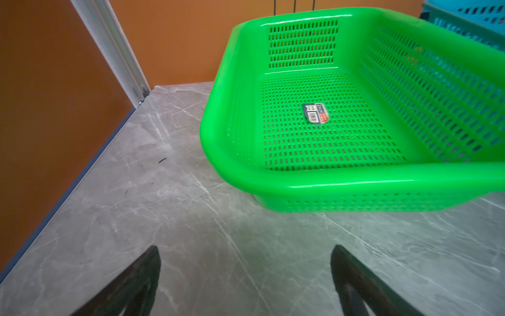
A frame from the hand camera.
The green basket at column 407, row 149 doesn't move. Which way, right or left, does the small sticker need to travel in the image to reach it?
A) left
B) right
B) right

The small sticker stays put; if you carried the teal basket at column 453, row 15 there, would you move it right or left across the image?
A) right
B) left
B) left

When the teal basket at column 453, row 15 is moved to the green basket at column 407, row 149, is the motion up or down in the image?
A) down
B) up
A) down

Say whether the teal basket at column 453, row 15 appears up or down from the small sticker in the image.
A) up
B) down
A) up

